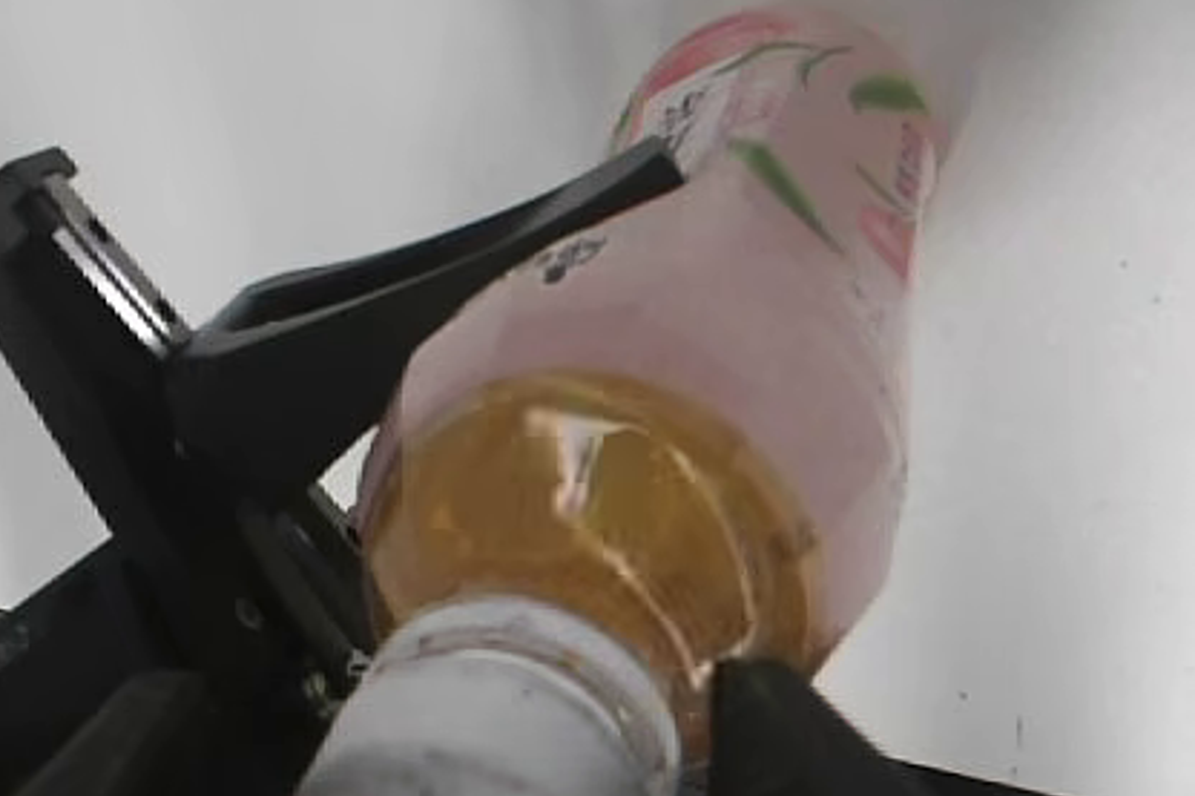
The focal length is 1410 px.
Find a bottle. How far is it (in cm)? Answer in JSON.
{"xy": [633, 478], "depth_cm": 13.1}
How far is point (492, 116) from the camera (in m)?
0.333
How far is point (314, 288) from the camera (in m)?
0.202
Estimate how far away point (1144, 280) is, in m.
0.271
